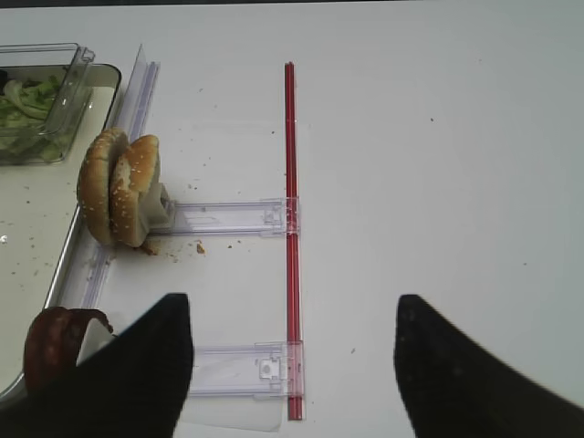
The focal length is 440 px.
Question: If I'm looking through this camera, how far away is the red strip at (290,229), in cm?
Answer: Roughly 40.0 centimeters from the viewpoint.

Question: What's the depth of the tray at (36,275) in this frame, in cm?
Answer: It's about 37.4 centimeters away.

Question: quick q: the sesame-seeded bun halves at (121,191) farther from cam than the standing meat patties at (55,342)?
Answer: yes

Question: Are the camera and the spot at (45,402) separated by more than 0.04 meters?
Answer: yes

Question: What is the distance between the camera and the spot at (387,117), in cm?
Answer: Maybe 48.7 centimeters.

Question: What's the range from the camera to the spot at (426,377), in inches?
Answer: Close to 3.8 inches.

